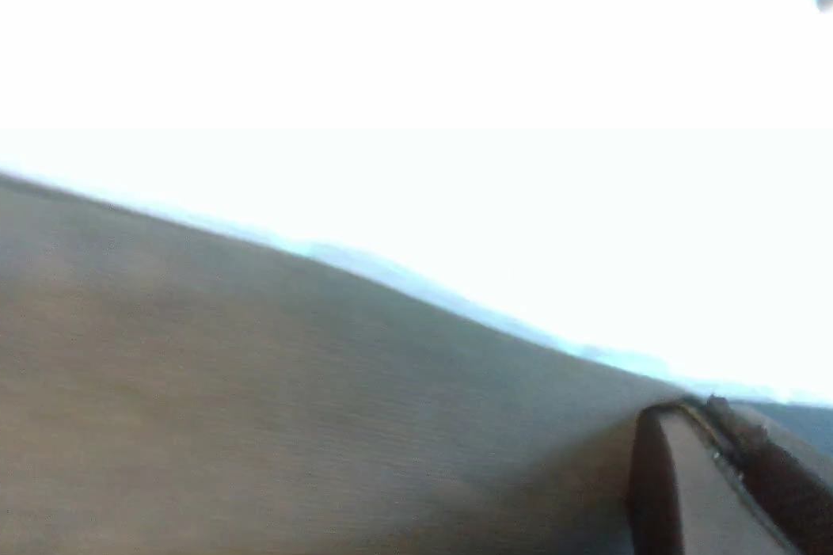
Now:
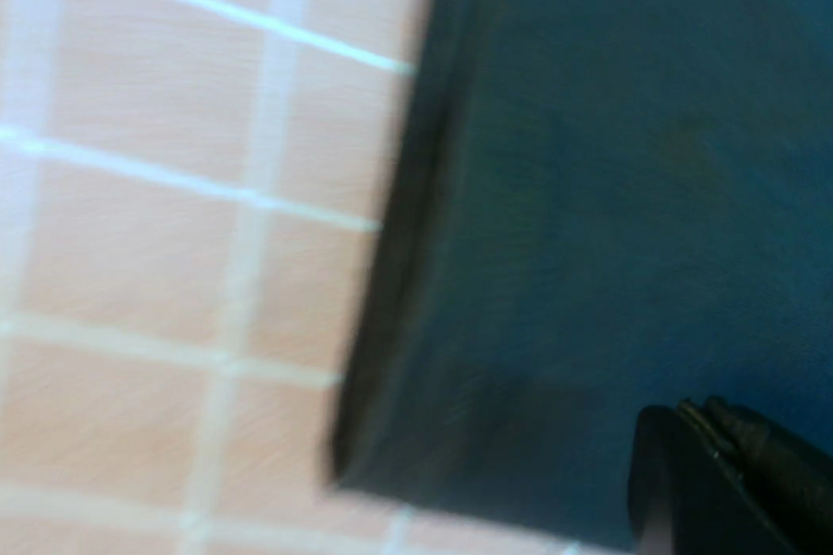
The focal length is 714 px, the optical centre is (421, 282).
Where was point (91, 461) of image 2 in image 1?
out of view
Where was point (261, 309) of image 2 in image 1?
out of view
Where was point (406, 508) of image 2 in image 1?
out of view
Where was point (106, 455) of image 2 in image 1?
out of view
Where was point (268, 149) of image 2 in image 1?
out of view
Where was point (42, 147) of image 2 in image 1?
out of view
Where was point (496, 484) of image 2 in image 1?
out of view
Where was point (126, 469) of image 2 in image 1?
out of view
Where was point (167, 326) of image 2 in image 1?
out of view
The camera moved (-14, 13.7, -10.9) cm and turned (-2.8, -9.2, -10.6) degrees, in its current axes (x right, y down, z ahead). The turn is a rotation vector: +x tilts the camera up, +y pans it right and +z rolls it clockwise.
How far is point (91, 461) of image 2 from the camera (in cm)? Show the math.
Same point in image 1: out of view, so can't triangulate
Depth by eye ≈ 16.2 cm
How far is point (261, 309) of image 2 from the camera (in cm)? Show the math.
Same point in image 1: out of view, so can't triangulate
Depth by eye ≈ 16.9 cm
